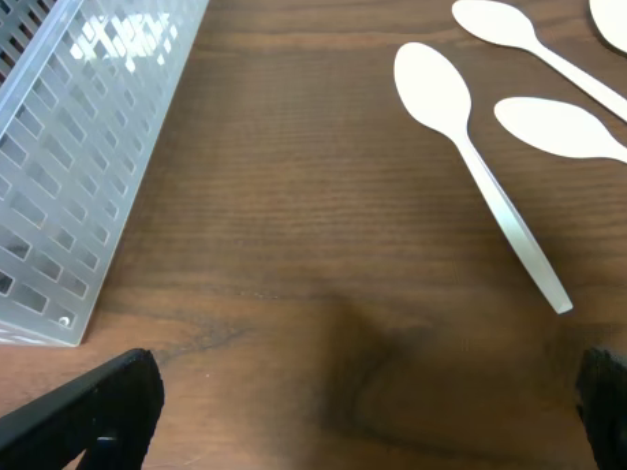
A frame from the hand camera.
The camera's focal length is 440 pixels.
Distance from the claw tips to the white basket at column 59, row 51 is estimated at 0.179 metres.
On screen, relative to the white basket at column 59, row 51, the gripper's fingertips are lower.
